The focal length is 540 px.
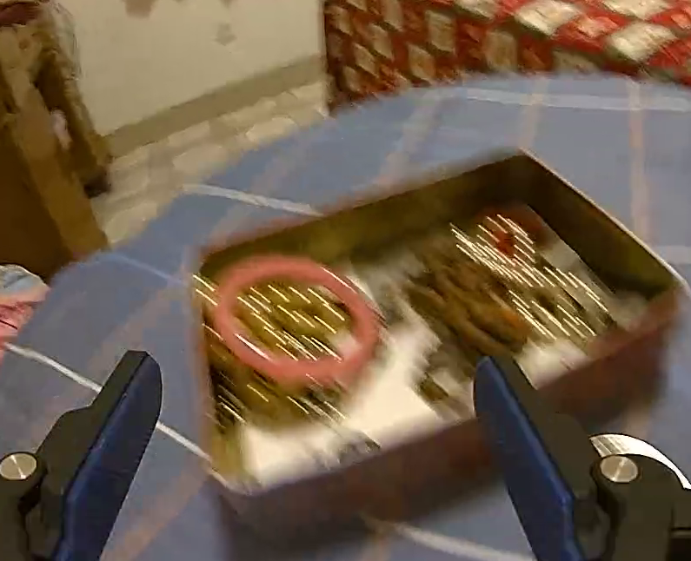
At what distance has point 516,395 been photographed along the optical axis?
0.316 feet

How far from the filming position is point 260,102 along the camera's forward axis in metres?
2.260

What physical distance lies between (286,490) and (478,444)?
0.071 metres

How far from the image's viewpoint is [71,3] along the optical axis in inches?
67.81

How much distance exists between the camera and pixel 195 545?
0.635 ft

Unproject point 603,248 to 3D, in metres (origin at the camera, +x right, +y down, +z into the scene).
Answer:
(0.131, -0.013, 0.249)

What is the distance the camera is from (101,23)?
5.980 ft

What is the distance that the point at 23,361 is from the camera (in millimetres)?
305

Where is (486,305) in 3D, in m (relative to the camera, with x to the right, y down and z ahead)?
(0.067, 0.013, 0.249)

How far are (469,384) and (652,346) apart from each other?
0.084 meters

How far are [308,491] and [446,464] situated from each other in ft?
0.169

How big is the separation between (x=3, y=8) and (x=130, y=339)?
4.481 ft

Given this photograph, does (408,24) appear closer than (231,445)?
No

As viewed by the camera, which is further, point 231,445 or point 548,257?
point 548,257

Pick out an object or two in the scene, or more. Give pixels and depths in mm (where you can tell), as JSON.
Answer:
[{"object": "pink bangle", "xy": [302, 320]}, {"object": "open metal tin", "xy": [607, 227], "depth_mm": 237}, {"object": "printed paper sheet", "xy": [397, 393], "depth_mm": 242}]

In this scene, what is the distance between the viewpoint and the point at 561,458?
7.9 cm

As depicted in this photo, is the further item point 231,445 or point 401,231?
point 401,231

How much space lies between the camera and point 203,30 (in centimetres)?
202.4
